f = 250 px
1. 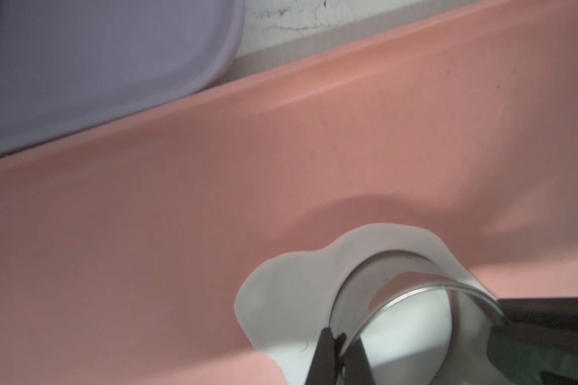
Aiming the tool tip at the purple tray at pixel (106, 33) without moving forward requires 8.1cm left and 9.5cm up.
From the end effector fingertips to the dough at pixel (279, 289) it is 2.8cm.
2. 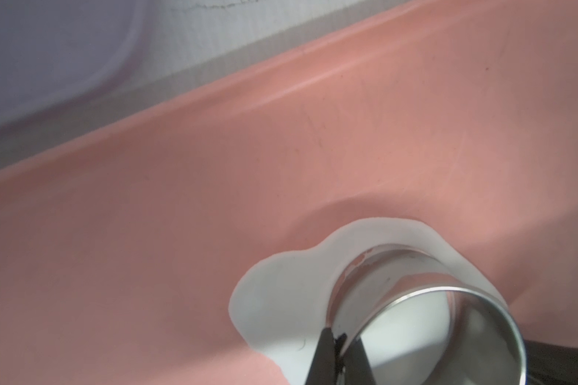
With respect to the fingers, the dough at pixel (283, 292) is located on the left.
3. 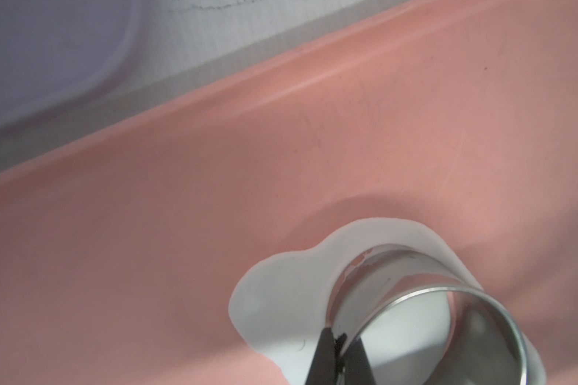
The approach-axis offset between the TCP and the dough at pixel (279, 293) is 1.6cm.
